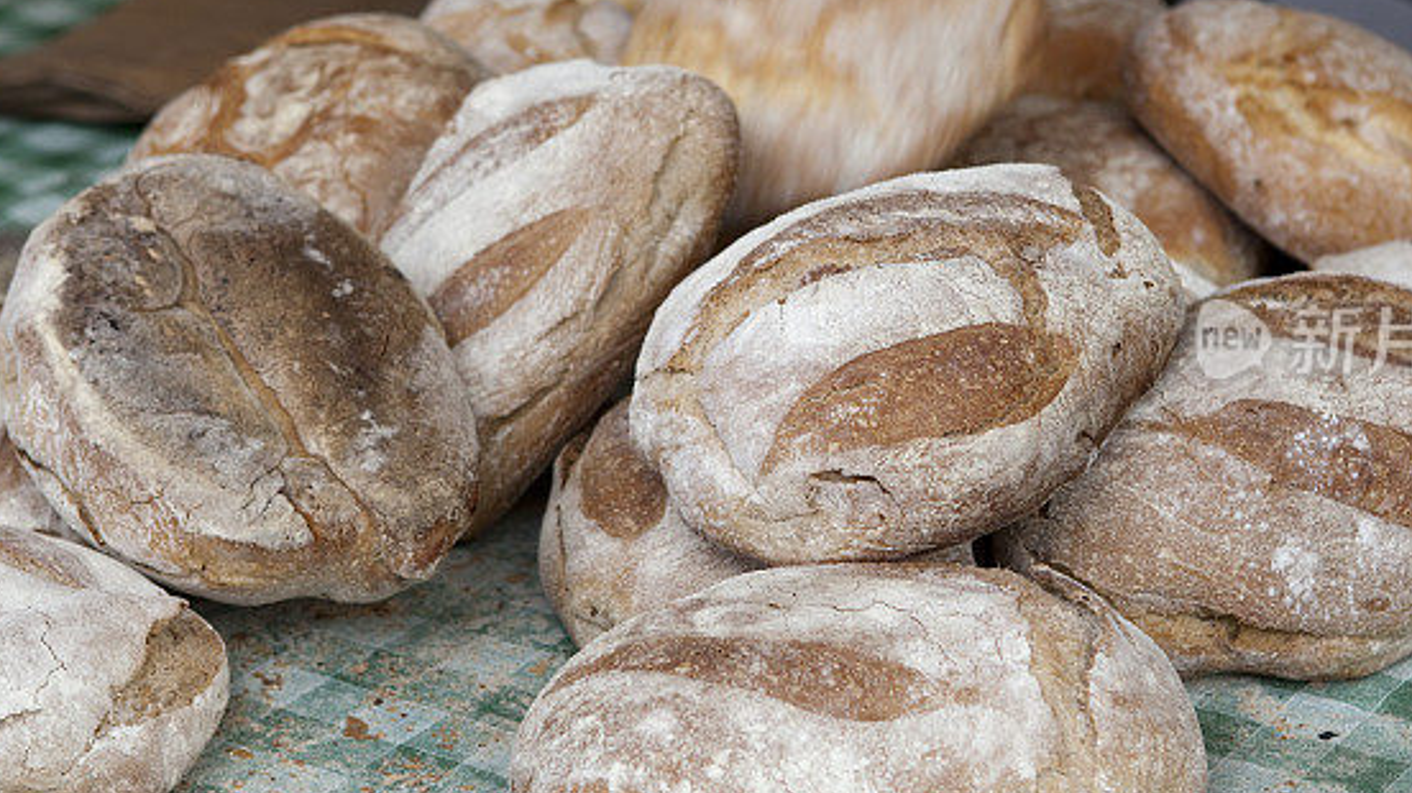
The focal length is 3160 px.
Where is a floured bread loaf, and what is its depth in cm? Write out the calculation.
Location: (850, 748)
Edge pixels: (512, 784), (1193, 717)
Apparent size = sqrt((1193 - 512)**2 + (784 - 717)**2) = 684 px
True size ~ 26.0 cm
Distance from the camera = focal length * true size / apparent size = 3160 * 26.0 / 684 = 120.1 cm
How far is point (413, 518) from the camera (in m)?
1.313
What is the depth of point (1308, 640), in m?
1.318
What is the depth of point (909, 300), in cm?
127.8
